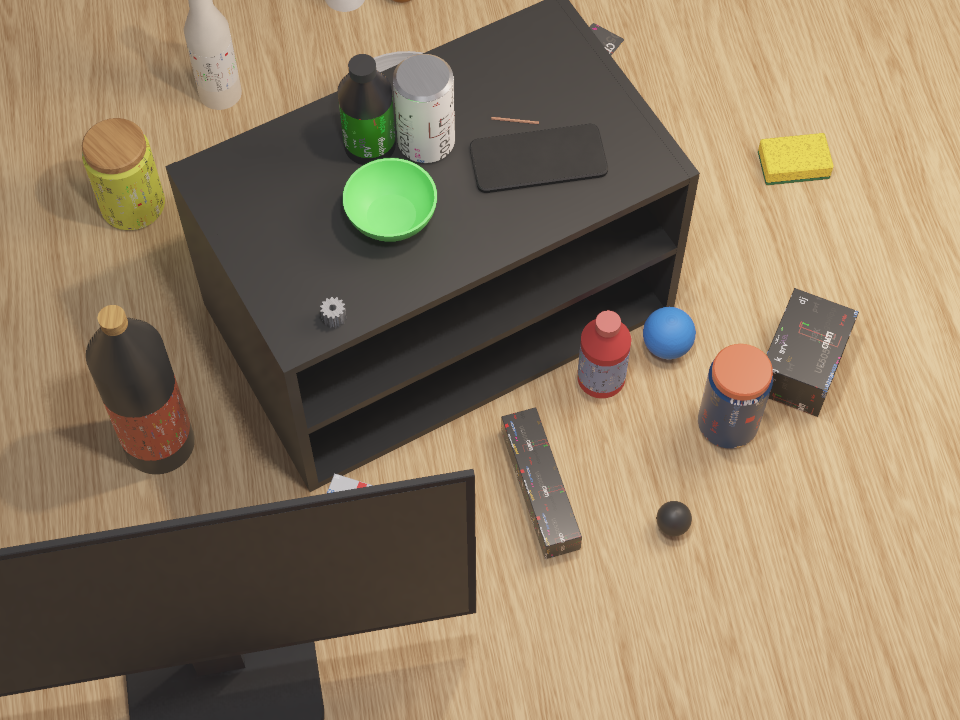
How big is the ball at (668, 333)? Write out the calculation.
True span ≈ 6.5 cm
Endpoints: (643, 333), (695, 333)
Apparent span = 695 − 643 = 52 px
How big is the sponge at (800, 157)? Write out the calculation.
True span ≈ 9.6 cm
Endpoints: (760, 162), (830, 155)
Apparent span = √((830 − 760)² + (162 − 155)²) = 70 px
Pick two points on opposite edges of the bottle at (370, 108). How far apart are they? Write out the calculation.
True span ≈ 5.7 cm
Endpoints: (340, 111), (392, 106)
Apparent span = √((392 − 340)² + (111 − 106)²) = 52 px
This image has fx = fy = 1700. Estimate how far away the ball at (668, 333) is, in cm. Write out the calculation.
Distance from the camera = focal length × true span / apparent span = 1700 × 6.5 / 52 = 212.5 cm
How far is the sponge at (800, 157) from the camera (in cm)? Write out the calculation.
Distance from the camera = focal length × true span / apparent span = 1700 × 9.6 / 70 = 233.1 cm
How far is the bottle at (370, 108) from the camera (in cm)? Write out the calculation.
Distance from the camera = focal length × true span / apparent span = 1700 × 5.7 / 52 = 186.3 cm
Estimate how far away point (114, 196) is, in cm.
219.8
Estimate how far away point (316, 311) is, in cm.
185.5
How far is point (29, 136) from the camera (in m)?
2.348
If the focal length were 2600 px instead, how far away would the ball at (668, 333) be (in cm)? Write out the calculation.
Distance from the camera = focal length × true span / apparent span = 2600 × 6.5 / 52 = 325.0 cm
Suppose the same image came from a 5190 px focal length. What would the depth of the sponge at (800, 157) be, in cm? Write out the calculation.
Distance from the camera = focal length × true span / apparent span = 5190 × 9.6 / 70 = 711.8 cm
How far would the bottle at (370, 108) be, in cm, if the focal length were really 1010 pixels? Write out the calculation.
Distance from the camera = focal length × true span / apparent span = 1010 × 5.7 / 52 = 110.7 cm
